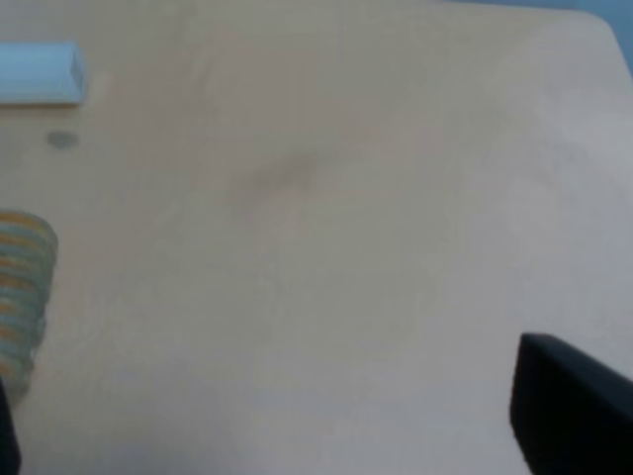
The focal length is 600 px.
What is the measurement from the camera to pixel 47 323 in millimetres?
285

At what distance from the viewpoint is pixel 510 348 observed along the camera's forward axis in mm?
280

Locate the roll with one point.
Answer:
(21, 288)

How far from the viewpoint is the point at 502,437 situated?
0.256 meters

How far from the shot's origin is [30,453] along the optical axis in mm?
247

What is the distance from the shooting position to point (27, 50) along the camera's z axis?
0.338 m

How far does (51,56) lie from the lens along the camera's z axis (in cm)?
33.9

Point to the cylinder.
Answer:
[40,72]
